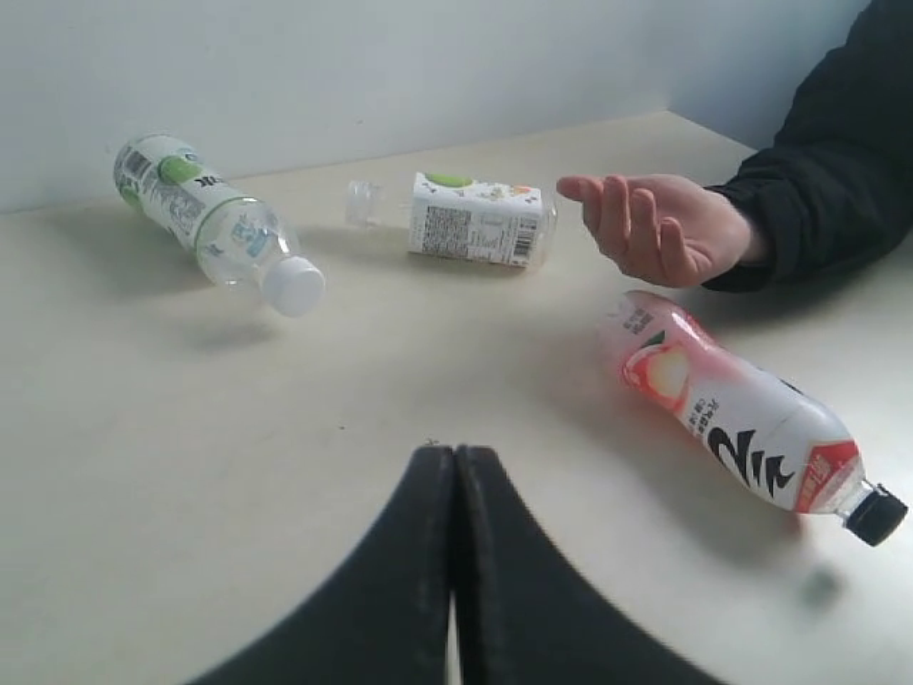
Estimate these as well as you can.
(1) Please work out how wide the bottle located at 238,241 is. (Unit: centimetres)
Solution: about 5.5 cm
